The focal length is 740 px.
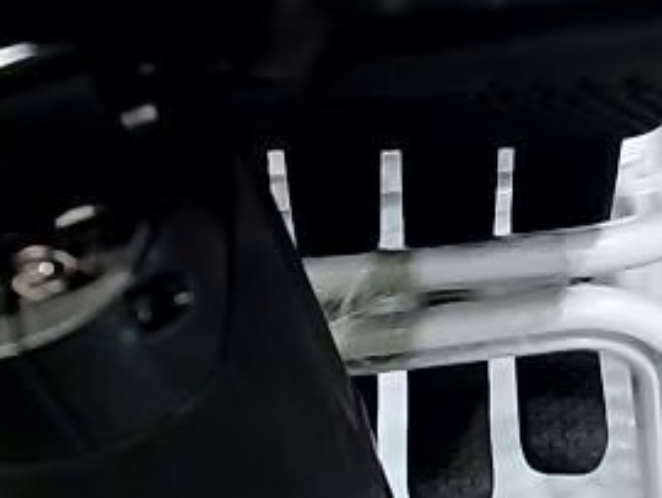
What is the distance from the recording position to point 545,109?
7.5cm

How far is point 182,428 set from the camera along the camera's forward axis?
0.06 meters

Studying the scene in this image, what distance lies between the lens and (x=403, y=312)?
0.10 meters

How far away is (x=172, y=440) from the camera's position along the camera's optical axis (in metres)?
0.06

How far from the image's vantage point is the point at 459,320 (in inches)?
4.14

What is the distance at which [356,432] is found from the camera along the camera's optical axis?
75 millimetres

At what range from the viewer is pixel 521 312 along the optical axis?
107mm

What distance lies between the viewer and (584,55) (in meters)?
0.06

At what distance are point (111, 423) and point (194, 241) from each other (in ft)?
0.05

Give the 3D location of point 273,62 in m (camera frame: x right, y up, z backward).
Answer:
(-0.004, 0.014, -0.061)

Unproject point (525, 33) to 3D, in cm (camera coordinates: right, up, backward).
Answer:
(1.6, 1.7, -6.1)

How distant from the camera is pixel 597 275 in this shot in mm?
106

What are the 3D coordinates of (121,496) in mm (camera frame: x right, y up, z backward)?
(-18, -21, -61)
